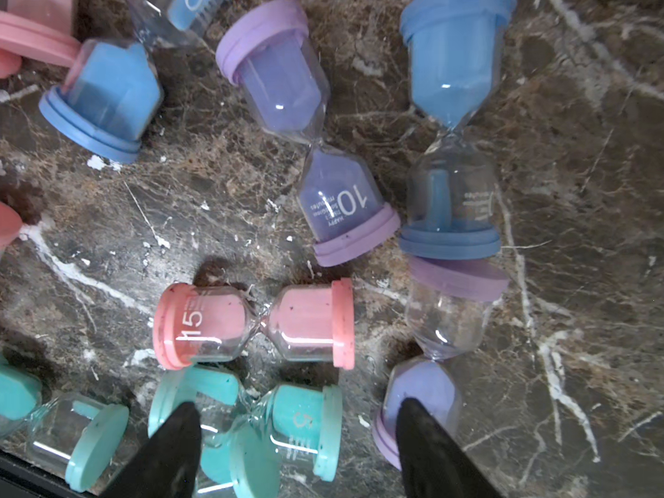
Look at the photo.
gap between jaw tips and the teal hourglass located at (302, 425)? A rough figure will do. about 8 cm
